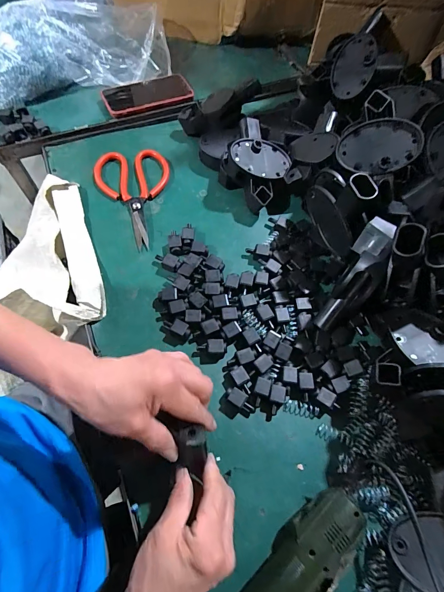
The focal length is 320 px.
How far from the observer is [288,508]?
0.332 m

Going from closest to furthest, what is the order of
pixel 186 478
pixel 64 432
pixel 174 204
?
pixel 186 478 → pixel 64 432 → pixel 174 204

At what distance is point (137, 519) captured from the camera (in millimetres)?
327

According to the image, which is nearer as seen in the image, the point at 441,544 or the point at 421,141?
the point at 441,544

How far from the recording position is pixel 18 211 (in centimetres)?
133.4

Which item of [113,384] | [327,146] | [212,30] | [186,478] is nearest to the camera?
[113,384]

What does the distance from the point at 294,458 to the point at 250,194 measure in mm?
345

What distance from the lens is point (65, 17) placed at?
1.839ft

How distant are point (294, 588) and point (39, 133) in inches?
26.80

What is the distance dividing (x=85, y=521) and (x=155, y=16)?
2.655 ft

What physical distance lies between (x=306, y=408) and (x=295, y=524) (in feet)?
0.374

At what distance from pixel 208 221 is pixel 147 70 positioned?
0.350 m

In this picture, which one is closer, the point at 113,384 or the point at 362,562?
the point at 113,384

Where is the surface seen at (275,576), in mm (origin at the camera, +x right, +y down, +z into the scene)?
(47, 249, 285)

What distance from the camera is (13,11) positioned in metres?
0.529

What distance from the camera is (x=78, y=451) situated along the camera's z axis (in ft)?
1.318

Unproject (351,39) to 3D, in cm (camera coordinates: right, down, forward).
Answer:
(18.9, -37.5, 47.0)

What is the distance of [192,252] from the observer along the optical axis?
1.468ft

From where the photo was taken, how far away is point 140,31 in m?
0.599

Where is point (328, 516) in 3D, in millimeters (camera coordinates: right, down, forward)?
(98, 205, 298)

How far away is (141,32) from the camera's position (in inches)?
23.59

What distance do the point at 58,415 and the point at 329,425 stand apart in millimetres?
339

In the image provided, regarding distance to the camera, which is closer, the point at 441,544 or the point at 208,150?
the point at 441,544
